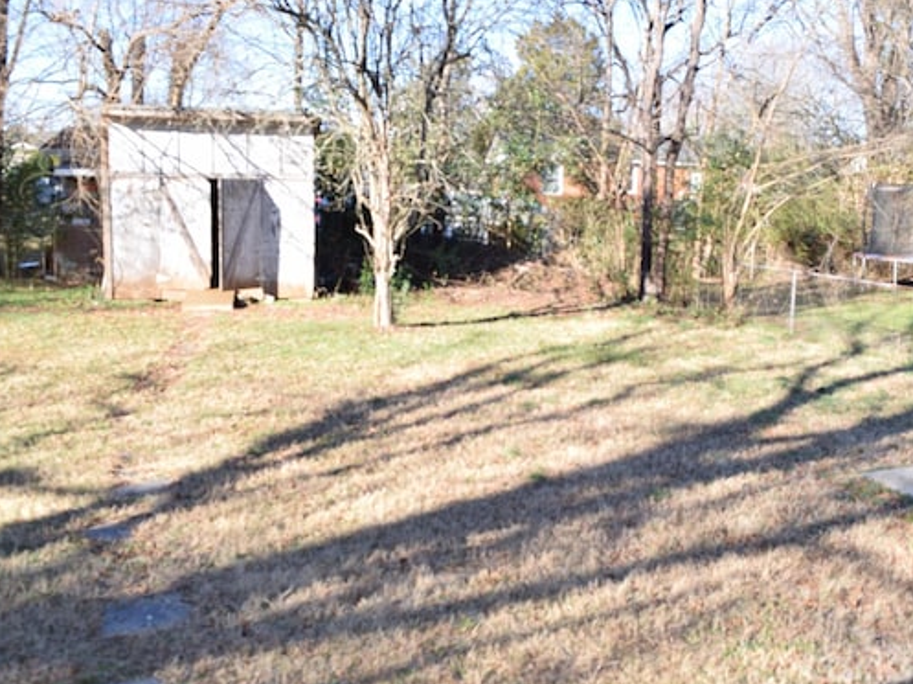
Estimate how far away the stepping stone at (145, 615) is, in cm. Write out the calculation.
Opposite edges: (102, 621), (190, 608)
Actual size ≈ 35.5 cm
Apparent size = sqrt((190 - 102)^2 + (621 - 608)^2) = 89 px
Focal length ≈ 950 px
Distance from the camera = focal length * actual size / apparent size = 950 * 35.5 / 89 = 378.9 cm
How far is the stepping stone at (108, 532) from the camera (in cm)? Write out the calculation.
Opposite edges: (87, 535), (134, 527)
Actual size ≈ 23.9 cm
Apparent size = sqrt((134 - 87)^2 + (535 - 527)^2) = 48 px
Distance from the camera = focal length * actual size / apparent size = 950 * 23.9 / 48 = 473.0 cm
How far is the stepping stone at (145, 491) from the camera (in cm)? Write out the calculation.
Opposite edges: (111, 491), (169, 487)
Actual size ≈ 33.3 cm
Apparent size = sqrt((169 - 111)^2 + (491 - 487)^2) = 58 px
Distance from the camera = focal length * actual size / apparent size = 950 * 33.3 / 58 = 545.4 cm
